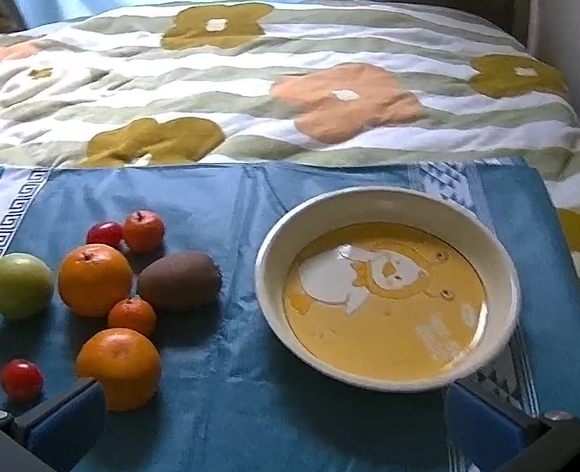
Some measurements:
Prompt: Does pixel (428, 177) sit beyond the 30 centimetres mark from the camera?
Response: yes

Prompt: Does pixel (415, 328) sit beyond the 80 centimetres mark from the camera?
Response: no

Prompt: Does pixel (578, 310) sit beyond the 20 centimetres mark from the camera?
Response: yes

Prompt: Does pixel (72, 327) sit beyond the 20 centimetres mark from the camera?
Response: yes

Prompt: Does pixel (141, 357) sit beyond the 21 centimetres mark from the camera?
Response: yes

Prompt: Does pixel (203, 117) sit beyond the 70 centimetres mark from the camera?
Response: yes

